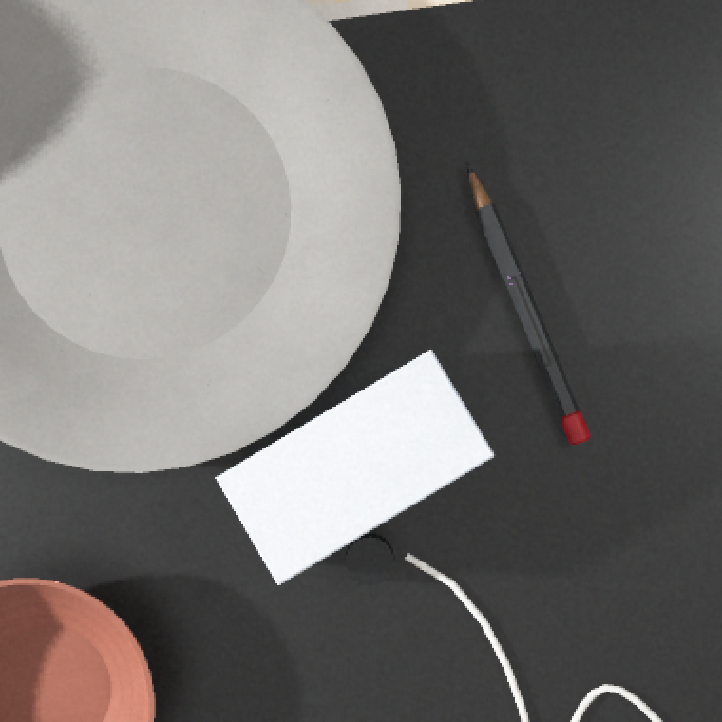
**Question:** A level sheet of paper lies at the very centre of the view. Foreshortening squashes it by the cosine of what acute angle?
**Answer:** Around 3°

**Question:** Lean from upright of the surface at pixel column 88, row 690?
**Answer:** Around 90°

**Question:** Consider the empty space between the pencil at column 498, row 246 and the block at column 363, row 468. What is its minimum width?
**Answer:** Around 4 cm

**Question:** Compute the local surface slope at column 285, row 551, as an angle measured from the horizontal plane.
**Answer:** Around 0°

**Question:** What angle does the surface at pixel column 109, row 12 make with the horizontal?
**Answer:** Around 26°

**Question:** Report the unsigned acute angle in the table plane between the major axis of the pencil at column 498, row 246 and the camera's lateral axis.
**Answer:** Around 68°

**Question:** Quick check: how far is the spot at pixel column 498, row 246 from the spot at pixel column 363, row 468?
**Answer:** Around 12 cm

